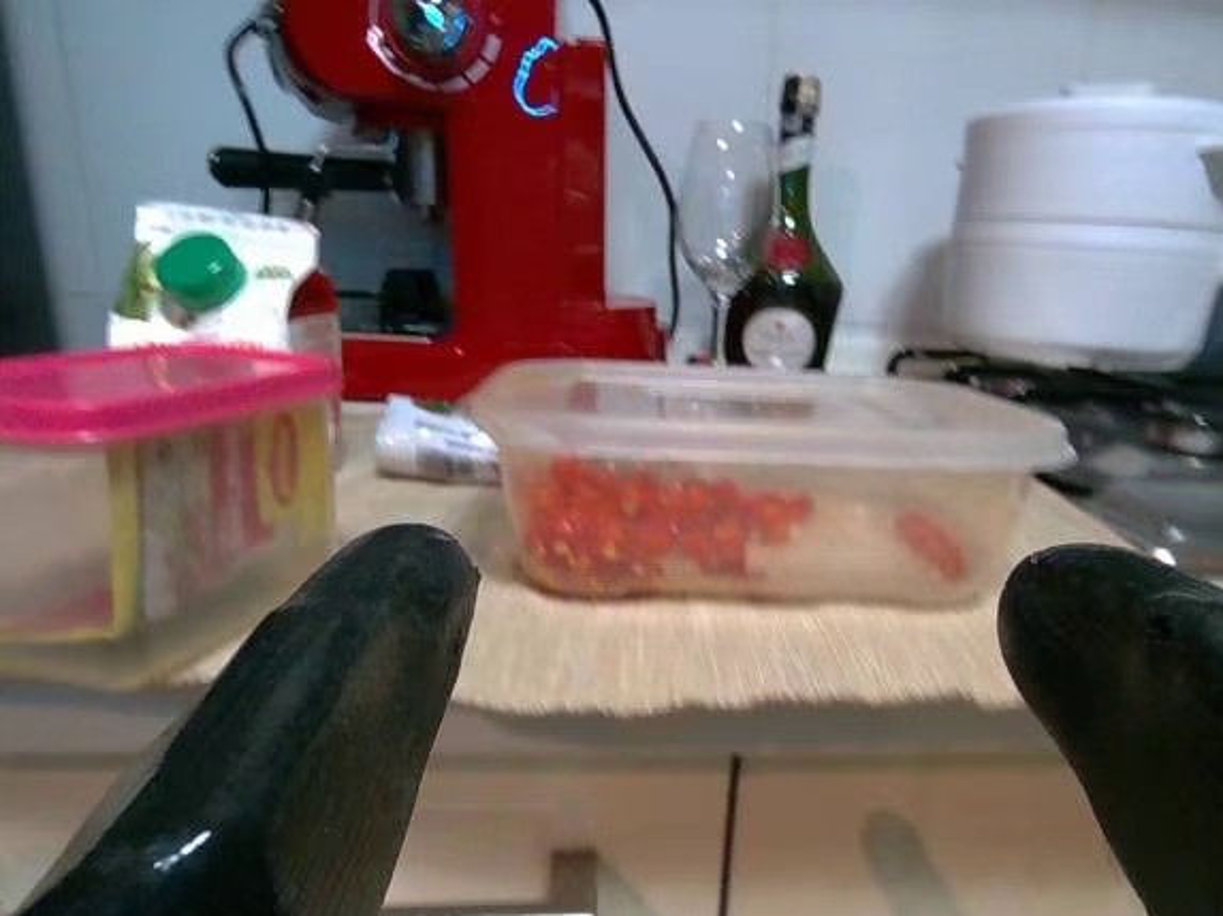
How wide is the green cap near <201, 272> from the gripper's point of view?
27 millimetres

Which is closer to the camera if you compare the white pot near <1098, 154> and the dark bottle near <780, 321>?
the white pot

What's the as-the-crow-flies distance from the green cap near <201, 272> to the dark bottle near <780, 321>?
442 millimetres

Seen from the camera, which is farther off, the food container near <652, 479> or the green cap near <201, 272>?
the green cap

